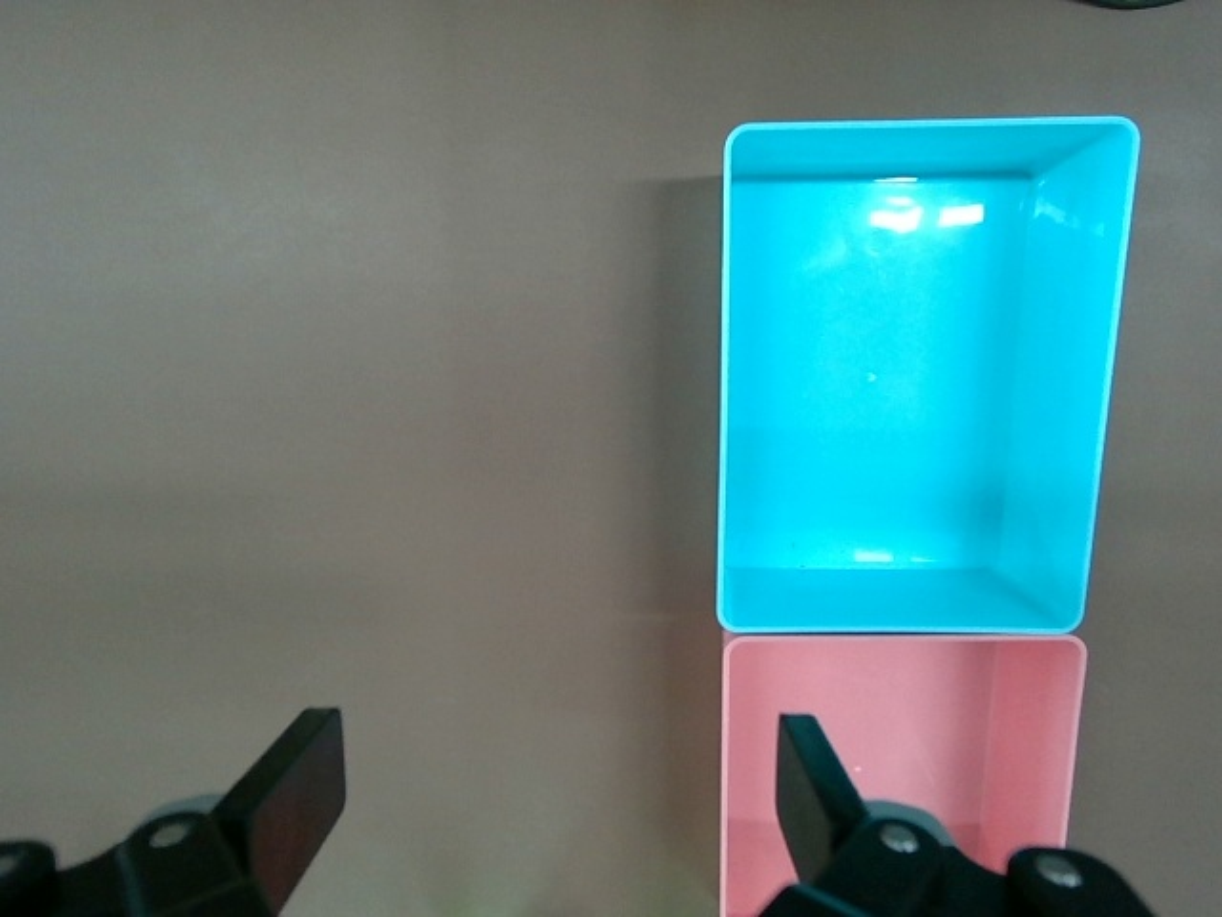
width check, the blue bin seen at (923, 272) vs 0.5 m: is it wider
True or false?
False

